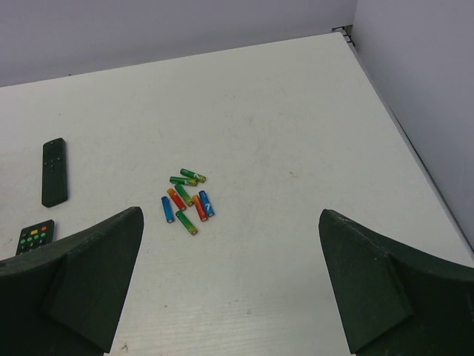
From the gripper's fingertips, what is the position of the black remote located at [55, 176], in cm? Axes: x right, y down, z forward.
(-29.8, -2.0, 33.4)

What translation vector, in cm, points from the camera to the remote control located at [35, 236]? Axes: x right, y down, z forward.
(-28.7, 8.6, 41.3)

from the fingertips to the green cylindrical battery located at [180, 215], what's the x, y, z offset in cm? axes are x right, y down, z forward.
(-7.5, 3.6, 26.6)

